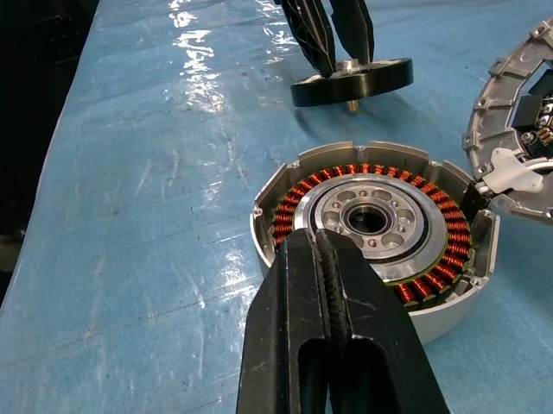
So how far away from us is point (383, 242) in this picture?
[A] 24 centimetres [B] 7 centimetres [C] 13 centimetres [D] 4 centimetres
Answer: C
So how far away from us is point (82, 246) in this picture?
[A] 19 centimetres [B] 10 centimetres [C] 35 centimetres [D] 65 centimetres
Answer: A
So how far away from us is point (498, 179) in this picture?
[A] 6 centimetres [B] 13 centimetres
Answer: B
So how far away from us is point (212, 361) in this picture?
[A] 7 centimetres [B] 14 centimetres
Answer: B
